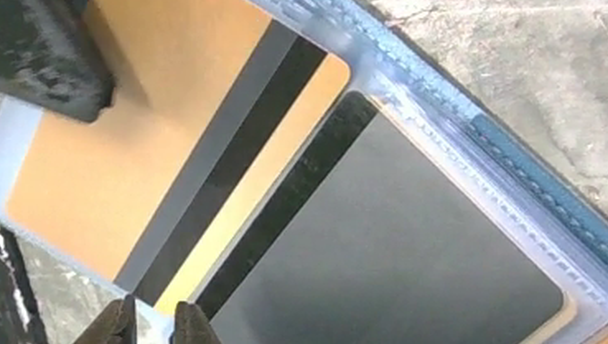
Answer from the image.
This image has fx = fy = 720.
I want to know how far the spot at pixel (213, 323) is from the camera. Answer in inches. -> Somewhere near 6.7 inches.
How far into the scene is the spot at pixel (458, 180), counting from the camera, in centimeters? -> Around 13.7 centimeters.
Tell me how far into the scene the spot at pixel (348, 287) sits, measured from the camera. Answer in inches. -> 5.9 inches or so.
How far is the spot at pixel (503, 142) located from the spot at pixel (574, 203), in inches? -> They're about 0.6 inches apart.
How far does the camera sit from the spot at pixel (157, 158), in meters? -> The camera is 0.164 meters from the spot at pixel (157, 158).
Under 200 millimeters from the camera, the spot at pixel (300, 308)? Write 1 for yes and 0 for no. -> 1
